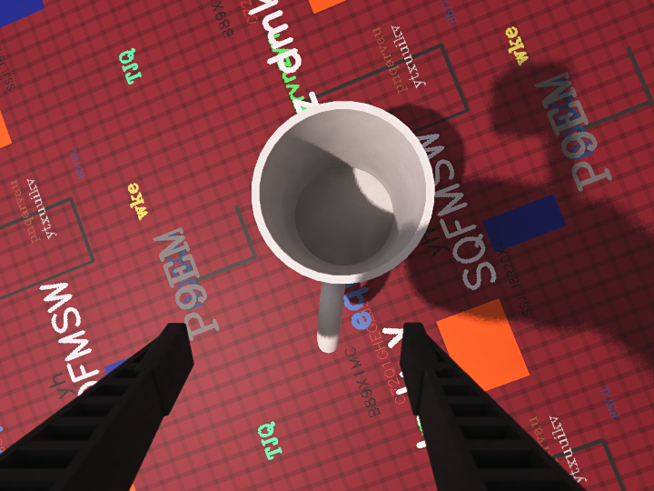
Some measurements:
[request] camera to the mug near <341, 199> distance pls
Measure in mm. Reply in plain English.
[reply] The mug near <341, 199> has a depth from the camera of 215 mm.
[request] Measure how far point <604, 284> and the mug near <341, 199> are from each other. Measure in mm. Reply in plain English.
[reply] The estimated distance from the mug near <341, 199> to point <604, 284> is 170 mm.
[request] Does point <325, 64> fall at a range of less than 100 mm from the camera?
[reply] nope
